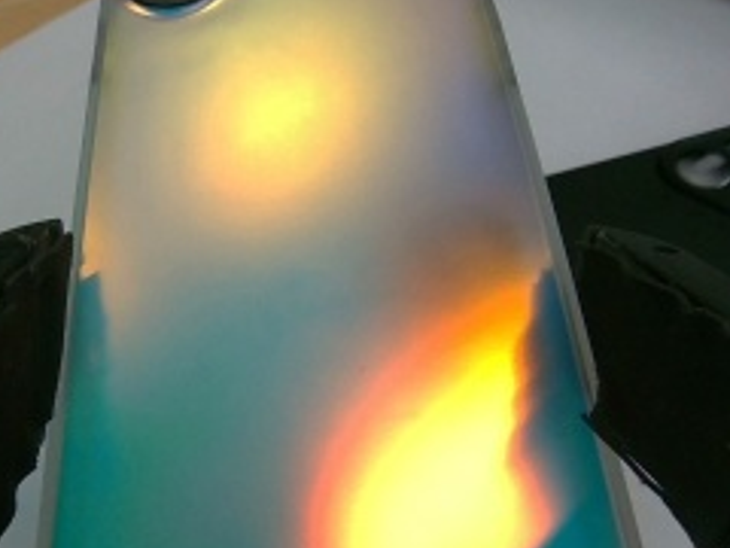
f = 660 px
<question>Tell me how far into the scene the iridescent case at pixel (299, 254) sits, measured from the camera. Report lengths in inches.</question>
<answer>3.3</answer>
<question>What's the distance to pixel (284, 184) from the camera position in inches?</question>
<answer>3.5</answer>
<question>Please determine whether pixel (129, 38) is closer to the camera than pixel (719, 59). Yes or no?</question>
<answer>Yes.</answer>
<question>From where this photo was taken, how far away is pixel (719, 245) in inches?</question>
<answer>9.2</answer>
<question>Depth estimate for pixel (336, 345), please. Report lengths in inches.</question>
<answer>3.2</answer>
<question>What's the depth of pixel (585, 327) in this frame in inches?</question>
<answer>3.6</answer>
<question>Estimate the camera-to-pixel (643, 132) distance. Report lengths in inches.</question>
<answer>10.8</answer>
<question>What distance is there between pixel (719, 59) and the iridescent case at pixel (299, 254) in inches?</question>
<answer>10.8</answer>
